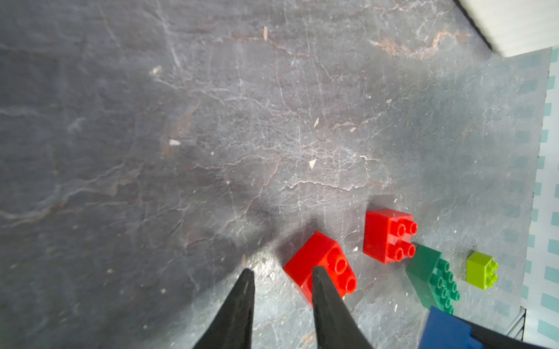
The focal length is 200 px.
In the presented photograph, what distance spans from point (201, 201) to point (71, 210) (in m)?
0.04

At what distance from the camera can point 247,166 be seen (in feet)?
0.34

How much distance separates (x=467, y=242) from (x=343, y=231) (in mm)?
247

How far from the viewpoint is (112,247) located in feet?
0.25

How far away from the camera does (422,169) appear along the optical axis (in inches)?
7.52

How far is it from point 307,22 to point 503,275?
1.788ft

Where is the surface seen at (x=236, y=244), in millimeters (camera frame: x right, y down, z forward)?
(-24, 37, 103)

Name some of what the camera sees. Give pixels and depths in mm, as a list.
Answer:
- lime brick [481, 271]: 253 mm
- dark green brick [430, 272]: 176 mm

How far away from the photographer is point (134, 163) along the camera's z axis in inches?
3.12

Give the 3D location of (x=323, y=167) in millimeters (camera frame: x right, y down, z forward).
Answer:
(28, -1, 128)

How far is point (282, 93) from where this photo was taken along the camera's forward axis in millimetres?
110

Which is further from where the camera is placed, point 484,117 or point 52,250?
point 484,117

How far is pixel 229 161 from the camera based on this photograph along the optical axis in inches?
3.85

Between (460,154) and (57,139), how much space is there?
33.7 centimetres

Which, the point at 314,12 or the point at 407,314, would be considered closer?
the point at 314,12

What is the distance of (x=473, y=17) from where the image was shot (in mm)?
209

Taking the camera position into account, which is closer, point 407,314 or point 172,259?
point 172,259

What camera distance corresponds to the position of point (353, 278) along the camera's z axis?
0.12 meters
